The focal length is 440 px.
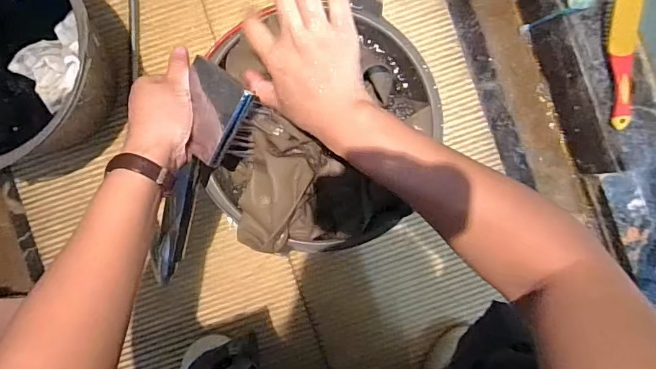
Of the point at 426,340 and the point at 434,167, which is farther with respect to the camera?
the point at 426,340

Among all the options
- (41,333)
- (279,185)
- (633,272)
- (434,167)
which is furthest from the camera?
(633,272)

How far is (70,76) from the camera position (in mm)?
465

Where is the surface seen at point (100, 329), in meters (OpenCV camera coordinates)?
(-0.165, 0.105, 0.314)

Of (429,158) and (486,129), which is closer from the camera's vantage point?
(429,158)

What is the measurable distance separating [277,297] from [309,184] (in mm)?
258

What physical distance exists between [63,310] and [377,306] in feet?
1.48

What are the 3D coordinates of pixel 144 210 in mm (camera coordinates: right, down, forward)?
(-149, 21, 356)

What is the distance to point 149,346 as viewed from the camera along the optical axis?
0.64 m

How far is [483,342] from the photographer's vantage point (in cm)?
44.2

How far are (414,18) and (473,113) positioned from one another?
0.17m

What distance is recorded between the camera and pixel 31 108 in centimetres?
49.8

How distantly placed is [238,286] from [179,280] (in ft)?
0.32

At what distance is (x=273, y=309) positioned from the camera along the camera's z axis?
0.64 metres

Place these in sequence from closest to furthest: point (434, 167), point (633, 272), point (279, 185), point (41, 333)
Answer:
point (41, 333)
point (434, 167)
point (279, 185)
point (633, 272)

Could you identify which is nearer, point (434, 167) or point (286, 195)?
point (434, 167)

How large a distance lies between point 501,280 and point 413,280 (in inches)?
12.51

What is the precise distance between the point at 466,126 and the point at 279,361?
1.444ft

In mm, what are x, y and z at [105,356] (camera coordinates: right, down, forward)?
(-164, 126, 319)

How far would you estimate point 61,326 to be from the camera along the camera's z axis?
0.30 metres

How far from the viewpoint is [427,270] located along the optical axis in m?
0.65

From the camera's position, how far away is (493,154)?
0.66 m

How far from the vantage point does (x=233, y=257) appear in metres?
0.65
